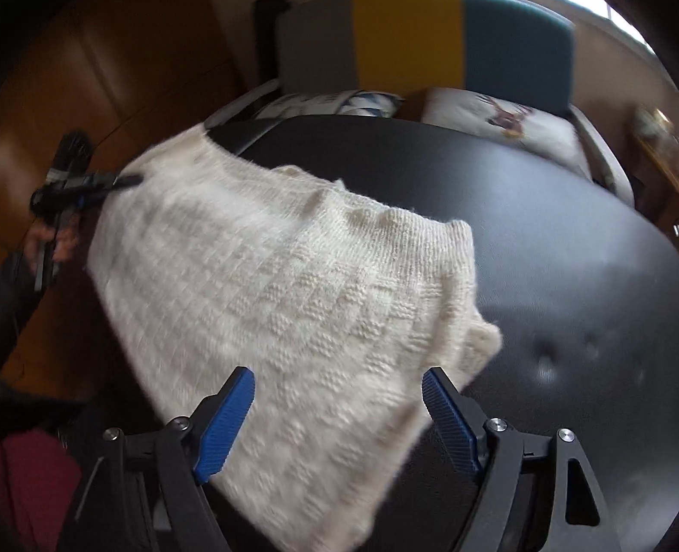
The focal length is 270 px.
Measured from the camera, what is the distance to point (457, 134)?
0.310 metres

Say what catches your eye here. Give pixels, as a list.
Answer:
- cream knit sweater (286, 271)

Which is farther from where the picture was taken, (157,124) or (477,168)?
(157,124)

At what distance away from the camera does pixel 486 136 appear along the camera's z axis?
0.492m

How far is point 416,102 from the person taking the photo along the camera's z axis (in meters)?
0.717

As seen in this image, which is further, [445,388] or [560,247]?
[560,247]

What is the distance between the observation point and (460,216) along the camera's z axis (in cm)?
22.6

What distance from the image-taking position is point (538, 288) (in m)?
0.174

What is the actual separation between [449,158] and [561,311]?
21.4cm

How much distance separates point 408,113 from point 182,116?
1.075 m

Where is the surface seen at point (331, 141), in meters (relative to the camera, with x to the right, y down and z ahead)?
(-0.011, -0.193, 0.342)

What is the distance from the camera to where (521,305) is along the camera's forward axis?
170 mm

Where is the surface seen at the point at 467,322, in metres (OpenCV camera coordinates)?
(0.088, 0.031, 0.164)

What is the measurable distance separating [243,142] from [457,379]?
485mm

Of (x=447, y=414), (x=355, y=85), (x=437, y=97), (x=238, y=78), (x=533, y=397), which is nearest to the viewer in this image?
(x=447, y=414)

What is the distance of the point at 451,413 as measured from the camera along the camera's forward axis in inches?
3.09

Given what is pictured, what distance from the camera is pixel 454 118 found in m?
0.529

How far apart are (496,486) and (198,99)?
1.590 metres
